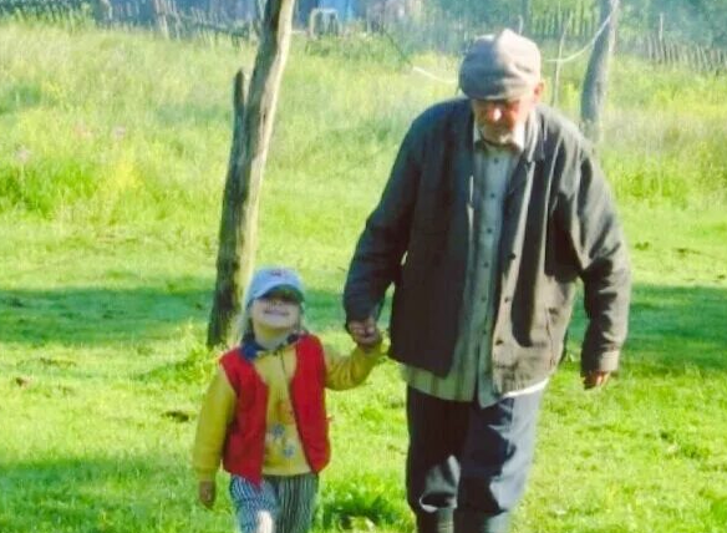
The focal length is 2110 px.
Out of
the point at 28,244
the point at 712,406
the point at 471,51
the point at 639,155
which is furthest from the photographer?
the point at 639,155

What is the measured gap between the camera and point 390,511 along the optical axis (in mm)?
9046

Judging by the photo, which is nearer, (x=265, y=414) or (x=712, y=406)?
(x=265, y=414)

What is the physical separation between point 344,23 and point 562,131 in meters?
39.8

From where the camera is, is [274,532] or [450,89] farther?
[450,89]

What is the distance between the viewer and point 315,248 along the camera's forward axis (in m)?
18.6

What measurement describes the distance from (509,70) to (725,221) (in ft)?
53.5

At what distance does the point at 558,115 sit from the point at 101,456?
4.10m

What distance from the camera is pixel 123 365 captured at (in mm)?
13326

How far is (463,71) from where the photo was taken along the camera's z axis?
651 cm

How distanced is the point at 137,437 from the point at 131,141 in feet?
35.0

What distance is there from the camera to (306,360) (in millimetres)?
7057

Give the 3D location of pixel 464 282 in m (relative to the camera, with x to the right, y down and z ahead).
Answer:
(0.32, 0.05, 6.78)

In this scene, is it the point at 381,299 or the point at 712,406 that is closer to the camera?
the point at 381,299

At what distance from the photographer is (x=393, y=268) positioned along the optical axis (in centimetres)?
700

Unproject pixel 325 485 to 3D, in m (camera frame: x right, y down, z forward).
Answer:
(-0.17, 0.98, 9.48)

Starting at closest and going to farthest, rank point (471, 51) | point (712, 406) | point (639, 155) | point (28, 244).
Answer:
point (471, 51), point (712, 406), point (28, 244), point (639, 155)

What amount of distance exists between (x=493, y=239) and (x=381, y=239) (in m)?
0.41

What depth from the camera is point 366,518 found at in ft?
29.5

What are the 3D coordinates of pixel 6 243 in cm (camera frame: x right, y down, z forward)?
(-303, -19, 1785)

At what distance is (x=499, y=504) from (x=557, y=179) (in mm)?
1049

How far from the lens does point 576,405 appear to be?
40.9 feet

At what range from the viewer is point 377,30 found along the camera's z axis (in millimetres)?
42267
